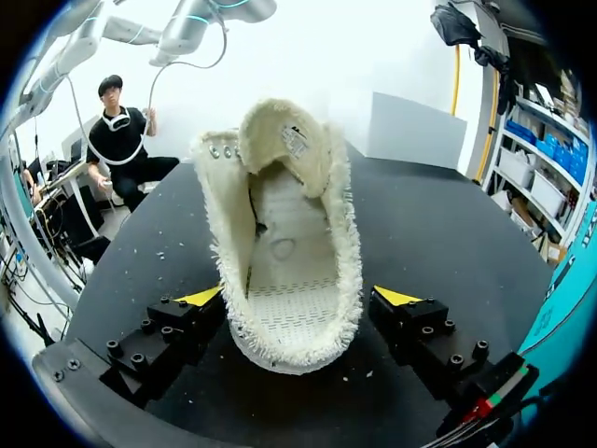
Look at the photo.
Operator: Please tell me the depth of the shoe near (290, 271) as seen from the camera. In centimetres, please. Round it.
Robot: It's roughly 13 cm from the lens.
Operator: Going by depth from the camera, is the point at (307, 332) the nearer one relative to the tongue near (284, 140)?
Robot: yep
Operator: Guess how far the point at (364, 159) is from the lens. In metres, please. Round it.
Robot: 0.37 m or so.
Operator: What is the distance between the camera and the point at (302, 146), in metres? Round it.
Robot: 0.14 m or so.
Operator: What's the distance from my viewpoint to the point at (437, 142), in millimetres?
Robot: Roughly 355 mm.
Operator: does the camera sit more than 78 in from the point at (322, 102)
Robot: nope
